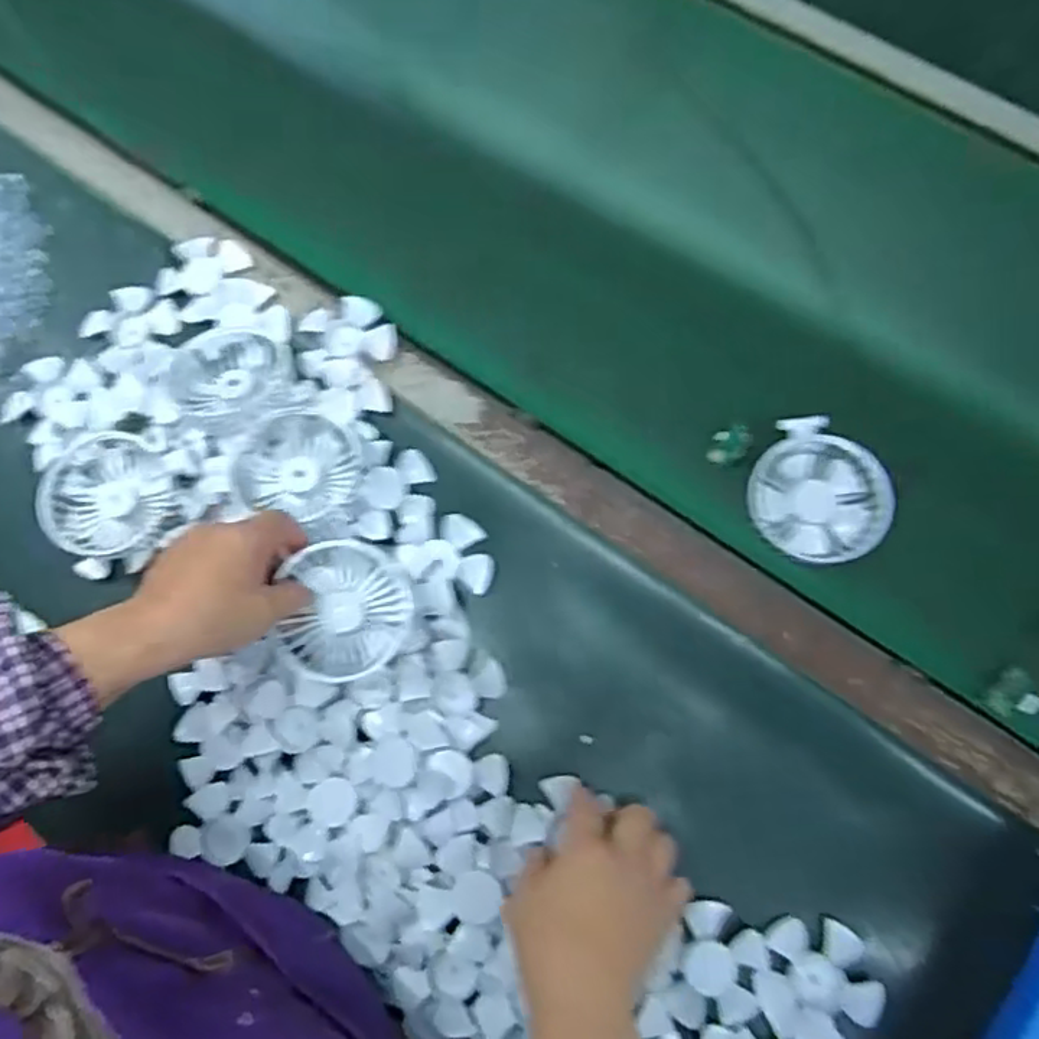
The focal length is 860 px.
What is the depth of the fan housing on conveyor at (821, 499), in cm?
62.1
